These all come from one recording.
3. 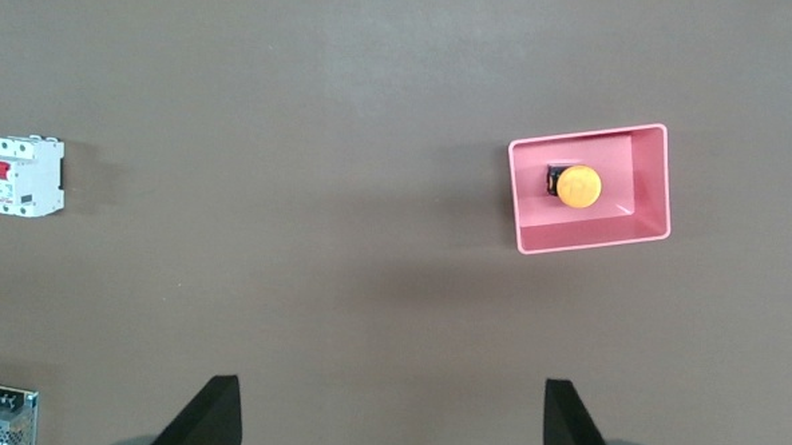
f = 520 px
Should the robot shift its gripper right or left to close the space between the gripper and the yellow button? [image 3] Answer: right
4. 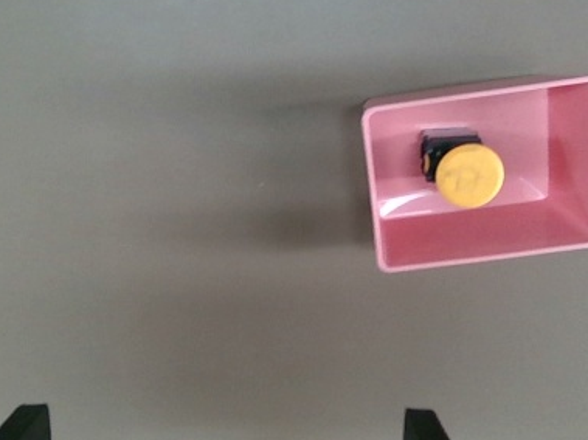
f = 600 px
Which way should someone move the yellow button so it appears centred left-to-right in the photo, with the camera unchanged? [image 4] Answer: left
